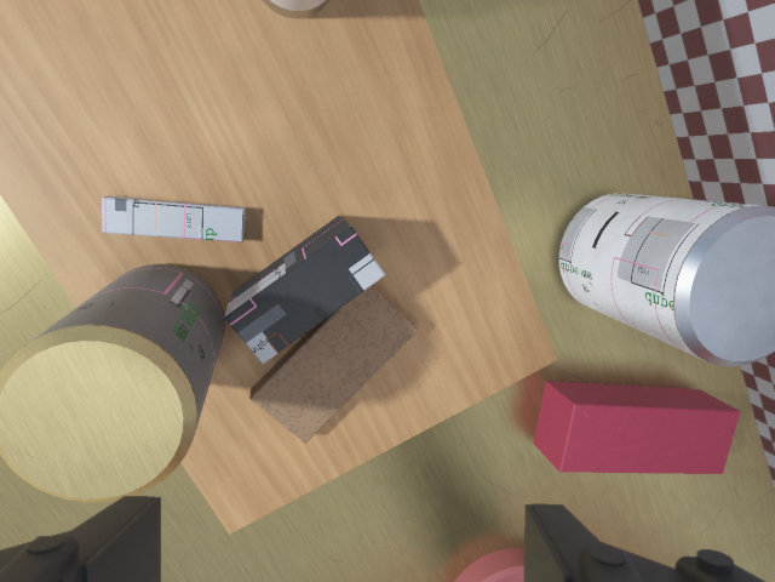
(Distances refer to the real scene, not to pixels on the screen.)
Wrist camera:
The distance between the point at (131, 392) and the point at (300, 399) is 5.3 in.
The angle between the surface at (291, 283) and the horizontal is 0°.
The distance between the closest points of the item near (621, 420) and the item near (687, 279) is 2.0 in.
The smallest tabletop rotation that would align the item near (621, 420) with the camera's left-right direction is 8°.
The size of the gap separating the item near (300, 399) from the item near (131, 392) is 1.1 in.
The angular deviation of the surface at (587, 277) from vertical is 0°.
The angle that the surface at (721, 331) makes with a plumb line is 90°.
